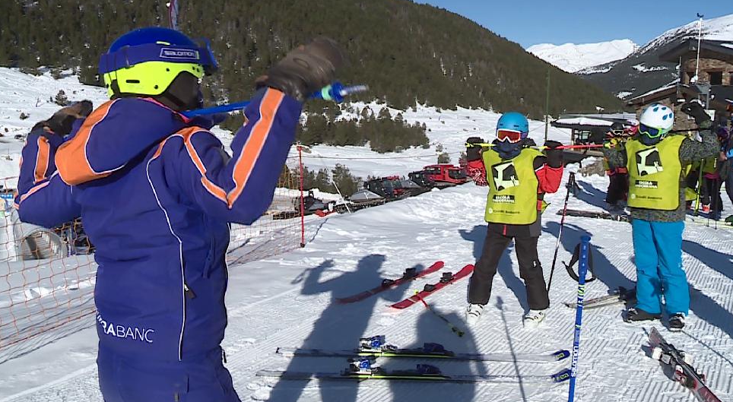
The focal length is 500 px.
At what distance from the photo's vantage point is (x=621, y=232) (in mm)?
9124

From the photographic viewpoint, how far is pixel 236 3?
58.2 m

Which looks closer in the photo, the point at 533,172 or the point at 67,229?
the point at 533,172

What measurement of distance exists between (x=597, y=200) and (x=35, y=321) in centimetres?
1243

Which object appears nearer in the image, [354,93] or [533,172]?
[354,93]

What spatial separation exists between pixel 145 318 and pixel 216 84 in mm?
43866

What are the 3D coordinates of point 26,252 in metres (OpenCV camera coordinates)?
(-6.01, 0.91, 8.91)

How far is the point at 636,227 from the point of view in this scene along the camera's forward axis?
4658 millimetres

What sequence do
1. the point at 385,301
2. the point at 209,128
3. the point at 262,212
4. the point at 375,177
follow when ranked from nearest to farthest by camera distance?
the point at 262,212, the point at 209,128, the point at 385,301, the point at 375,177

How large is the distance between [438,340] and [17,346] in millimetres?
3571

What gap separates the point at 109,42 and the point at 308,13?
90.1ft

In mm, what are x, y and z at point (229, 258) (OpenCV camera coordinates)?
(-2170, 913, 7948)

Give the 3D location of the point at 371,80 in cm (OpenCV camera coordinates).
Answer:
(49, -1211, 5029)

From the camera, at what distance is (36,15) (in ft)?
150

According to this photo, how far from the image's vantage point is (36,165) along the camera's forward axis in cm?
186

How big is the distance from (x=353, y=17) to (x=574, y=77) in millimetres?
35481

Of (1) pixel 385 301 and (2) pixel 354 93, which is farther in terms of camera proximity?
(1) pixel 385 301

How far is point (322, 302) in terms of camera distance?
5.48 meters

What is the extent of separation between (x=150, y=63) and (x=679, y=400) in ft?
12.0

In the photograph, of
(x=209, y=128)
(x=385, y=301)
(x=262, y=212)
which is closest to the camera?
(x=262, y=212)

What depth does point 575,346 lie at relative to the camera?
9.58 ft

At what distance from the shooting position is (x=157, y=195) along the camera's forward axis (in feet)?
4.66

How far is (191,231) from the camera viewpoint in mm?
1477
